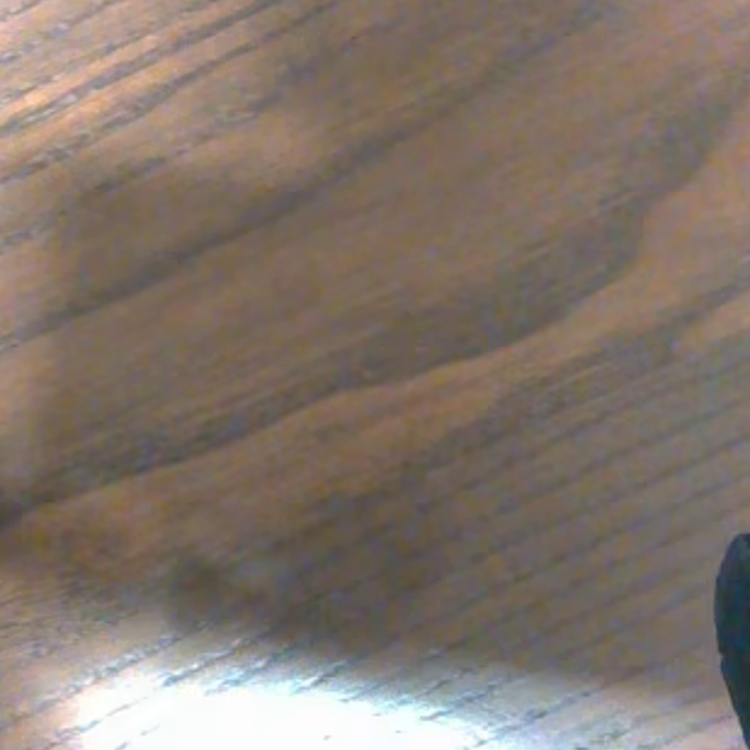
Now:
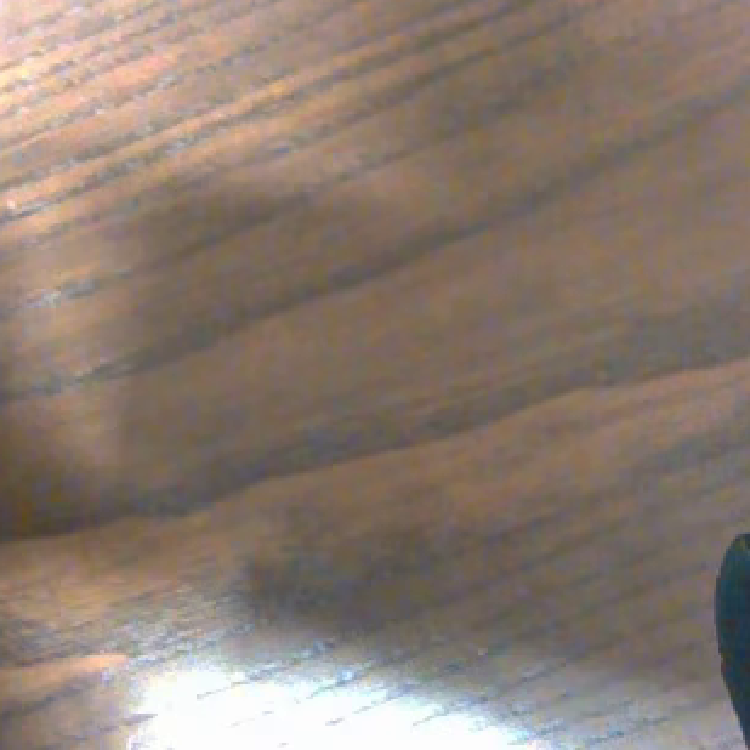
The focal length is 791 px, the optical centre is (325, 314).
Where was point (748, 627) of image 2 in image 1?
on the gripper
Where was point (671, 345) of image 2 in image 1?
[435, 339]
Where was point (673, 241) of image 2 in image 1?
[433, 232]
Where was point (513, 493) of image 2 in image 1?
[286, 501]
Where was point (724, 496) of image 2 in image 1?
[491, 486]
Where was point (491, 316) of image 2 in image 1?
[258, 322]
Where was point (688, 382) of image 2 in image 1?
[452, 374]
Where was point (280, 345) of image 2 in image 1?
[48, 367]
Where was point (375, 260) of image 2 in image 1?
[139, 273]
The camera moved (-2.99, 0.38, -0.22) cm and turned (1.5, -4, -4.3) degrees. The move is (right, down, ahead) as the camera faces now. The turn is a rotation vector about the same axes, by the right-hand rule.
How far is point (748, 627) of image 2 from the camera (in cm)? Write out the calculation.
Same point in image 1: it moves with the camera, so can't triangulate
Depth by eye ≈ 8.5 cm
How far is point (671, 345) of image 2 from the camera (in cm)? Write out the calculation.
Same point in image 1: (435, 339)
Lens distortion: small
Corrected for the turn = (435, 339) rotated by (-1.5, 4, 4.3) degrees = (489, 371)
Parallax in x = 489 - 671 = -182 px
Pixels from centre = 489 - 325 = 164 px
Depth = (focal length × move right - pixels from centre × move ahead) / parallax = (791 × (-2.99) - 164 × (-0.22)) / (-182) = (-2365.09 - (-36.08)) / (-182) = -2329.01 / (-182) = 12.8 cm
